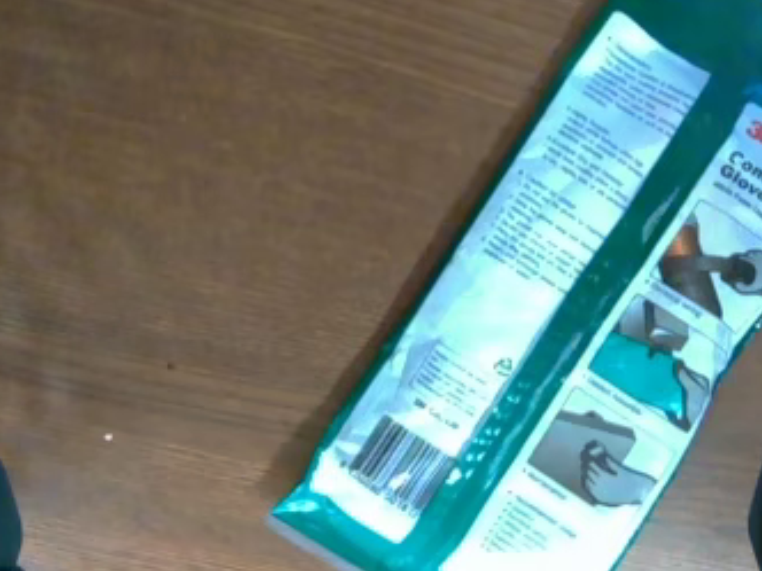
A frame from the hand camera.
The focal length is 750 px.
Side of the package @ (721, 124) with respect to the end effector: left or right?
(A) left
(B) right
B
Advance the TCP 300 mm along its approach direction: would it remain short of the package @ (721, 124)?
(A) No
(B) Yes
A
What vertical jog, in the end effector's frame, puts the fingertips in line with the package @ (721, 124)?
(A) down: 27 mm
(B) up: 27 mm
A
